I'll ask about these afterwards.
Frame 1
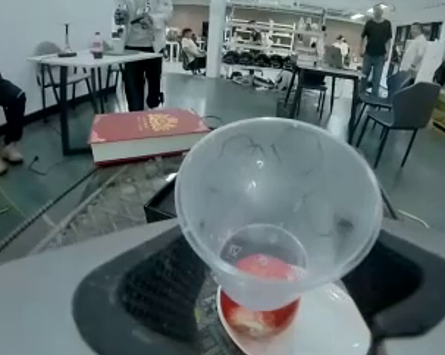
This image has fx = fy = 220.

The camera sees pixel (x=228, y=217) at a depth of 11 cm.
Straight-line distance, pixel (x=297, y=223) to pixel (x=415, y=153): 266 cm.
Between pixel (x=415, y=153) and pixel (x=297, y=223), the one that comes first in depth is pixel (x=297, y=223).
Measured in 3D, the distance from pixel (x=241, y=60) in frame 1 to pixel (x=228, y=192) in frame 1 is 435 cm.
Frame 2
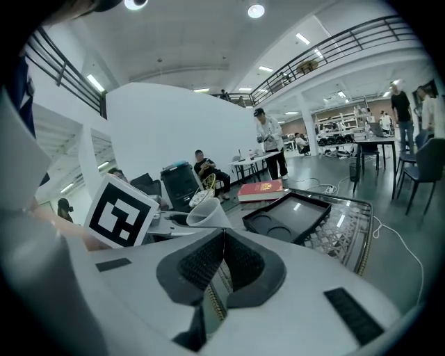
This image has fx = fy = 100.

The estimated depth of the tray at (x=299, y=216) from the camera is 35 cm.
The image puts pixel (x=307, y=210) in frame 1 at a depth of 10 cm.
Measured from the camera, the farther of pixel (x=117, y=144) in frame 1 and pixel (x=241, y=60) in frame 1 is pixel (x=241, y=60) in frame 1.
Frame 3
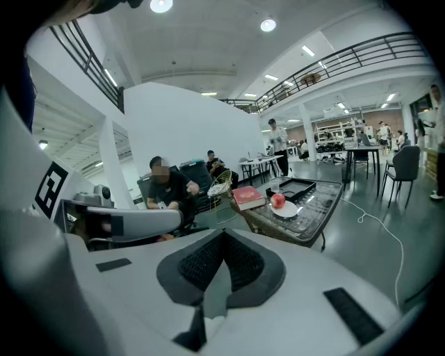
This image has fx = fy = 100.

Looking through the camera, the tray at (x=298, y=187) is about 67 cm away.
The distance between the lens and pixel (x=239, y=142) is 321 cm.
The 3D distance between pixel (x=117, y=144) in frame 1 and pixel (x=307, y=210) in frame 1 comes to 46 cm.
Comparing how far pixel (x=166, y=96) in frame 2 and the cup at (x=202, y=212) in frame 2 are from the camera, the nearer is the cup at (x=202, y=212) in frame 2.
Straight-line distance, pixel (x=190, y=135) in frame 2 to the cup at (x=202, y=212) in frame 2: 254 cm.
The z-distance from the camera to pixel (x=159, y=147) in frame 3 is 224 cm.
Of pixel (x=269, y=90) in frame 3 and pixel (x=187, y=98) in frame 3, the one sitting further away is pixel (x=269, y=90) in frame 3.
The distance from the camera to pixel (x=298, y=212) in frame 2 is 37 cm.
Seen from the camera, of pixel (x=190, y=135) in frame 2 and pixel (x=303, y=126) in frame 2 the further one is pixel (x=303, y=126) in frame 2.
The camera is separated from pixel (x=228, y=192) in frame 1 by 10 cm.
